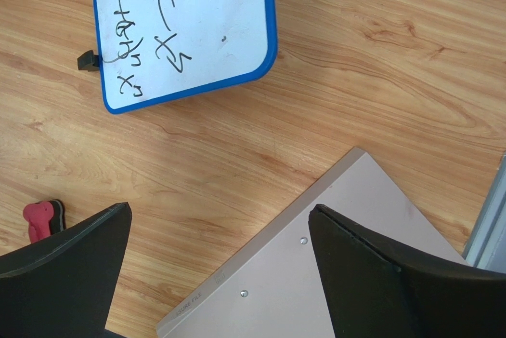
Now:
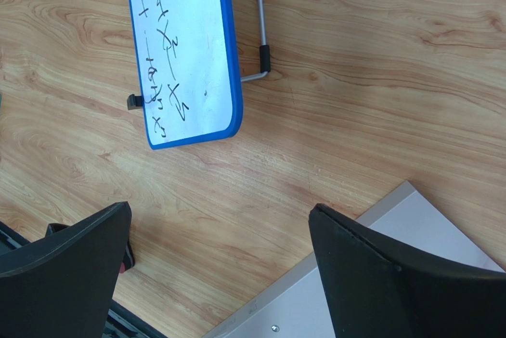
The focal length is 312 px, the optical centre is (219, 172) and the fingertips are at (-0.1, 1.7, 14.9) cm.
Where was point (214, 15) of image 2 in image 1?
out of view
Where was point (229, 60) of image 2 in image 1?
[267, 3]
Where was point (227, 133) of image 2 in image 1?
[253, 76]
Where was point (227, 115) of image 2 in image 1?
[257, 57]
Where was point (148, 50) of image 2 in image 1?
[119, 2]
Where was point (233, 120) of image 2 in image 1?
[267, 60]
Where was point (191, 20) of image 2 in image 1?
out of view
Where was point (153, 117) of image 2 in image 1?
[120, 77]
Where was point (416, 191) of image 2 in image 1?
[366, 153]
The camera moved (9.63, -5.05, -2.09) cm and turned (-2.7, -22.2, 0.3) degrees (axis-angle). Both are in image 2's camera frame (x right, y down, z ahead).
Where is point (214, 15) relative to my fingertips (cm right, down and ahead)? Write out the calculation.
In image 1: out of view, so can't triangulate
Depth by eye ≈ 19.6 cm
Right of the camera = (x - centre x) × depth / focal length = (214 - 219) × 19.6 / 312 = -0.3 cm
Down from the camera = (y - centre y) × depth / focal length = (15 - 172) × 19.6 / 312 = -9.9 cm
From the fingertips = (right, down, depth) - fingertips = (-0.3, -9.9, 19.6) - (-0.1, 1.7, 14.9) = (-0.2, -11.6, 4.7) cm
If I closed now, would that point be between the fingertips? no
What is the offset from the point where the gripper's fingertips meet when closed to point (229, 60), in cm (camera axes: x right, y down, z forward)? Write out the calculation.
In image 1: (267, 3)
Lens distortion: small
With the camera's turn undone = (267, 3) rotated by (2.7, 22.2, -0.3) degrees = (409, -46)
Disparity in x = 409 - 229 = 180 px
Pixels from centre = 409 - 219 = 190 px
Depth = (focal length × move right - pixels from centre × move ahead) / disparity = (312 × 9.63 - 190 × (-2.09)) / 180 = (3004.56 - (-397.1)) / 180 = 3401.66 / 180 = 18.9 cm
Right of the camera = (x - centre x) × depth / focal length = (229 - 219) × 18.9 / 312 = 0.6 cm
Down from the camera = (y - centre y) × depth / focal length = (60 - 172) × 18.9 / 312 = -6.8 cm
From the fingertips = (right, down, depth) - fingertips = (0.6, -6.8, 18.9) - (-0.1, 1.7, 14.9) = (0.7, -8.5, 4.0) cm
If I closed now, would that point be between the fingertips? no
